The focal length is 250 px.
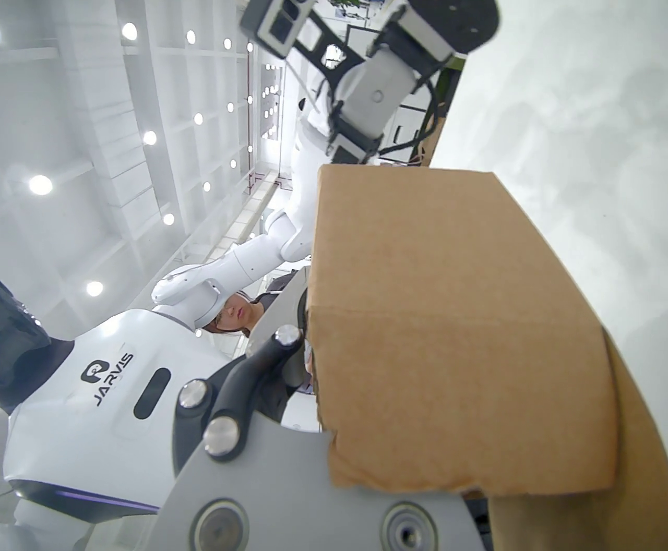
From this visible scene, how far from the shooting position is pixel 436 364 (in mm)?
60

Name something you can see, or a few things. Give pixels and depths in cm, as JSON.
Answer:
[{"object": "carton", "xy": [444, 324], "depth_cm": 6.3}]

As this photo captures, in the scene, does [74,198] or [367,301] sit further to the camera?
[74,198]

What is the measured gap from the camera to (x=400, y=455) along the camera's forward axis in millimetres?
55

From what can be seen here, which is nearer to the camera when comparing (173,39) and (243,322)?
(243,322)

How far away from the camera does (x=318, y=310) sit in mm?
64

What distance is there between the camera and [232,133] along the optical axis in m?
6.289

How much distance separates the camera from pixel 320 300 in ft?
0.217

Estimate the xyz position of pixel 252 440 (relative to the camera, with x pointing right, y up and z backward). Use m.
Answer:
(-0.018, -0.043, -0.059)

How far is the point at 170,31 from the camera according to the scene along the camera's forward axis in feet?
13.196

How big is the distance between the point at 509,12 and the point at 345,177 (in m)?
0.488

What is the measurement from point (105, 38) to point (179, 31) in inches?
59.28

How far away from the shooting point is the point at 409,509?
0.049 meters

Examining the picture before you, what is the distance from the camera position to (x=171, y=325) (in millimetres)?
419

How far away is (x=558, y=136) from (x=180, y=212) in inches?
239.61

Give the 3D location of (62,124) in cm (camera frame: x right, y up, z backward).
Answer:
(-369.3, 192.8, -313.1)

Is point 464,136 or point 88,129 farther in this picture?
point 88,129

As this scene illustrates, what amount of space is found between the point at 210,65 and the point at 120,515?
7034mm
